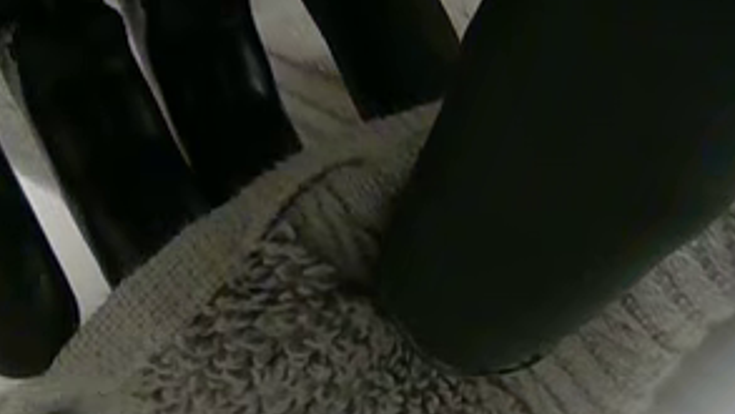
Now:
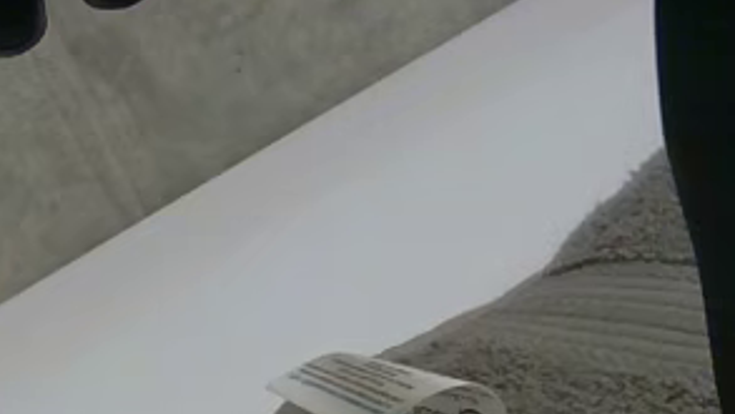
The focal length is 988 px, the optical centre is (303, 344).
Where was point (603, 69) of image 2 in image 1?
out of view
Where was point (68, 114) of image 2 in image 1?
out of view
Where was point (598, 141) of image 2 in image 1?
out of view
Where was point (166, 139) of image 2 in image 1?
out of view
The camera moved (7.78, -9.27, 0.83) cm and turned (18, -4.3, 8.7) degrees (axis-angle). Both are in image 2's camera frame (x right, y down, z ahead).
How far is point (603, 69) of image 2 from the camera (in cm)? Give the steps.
In image 1: out of view, so can't triangulate
Depth ~ 54.2 cm
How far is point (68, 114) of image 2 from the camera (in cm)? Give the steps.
In image 1: out of view, so can't triangulate
Depth ~ 63.1 cm
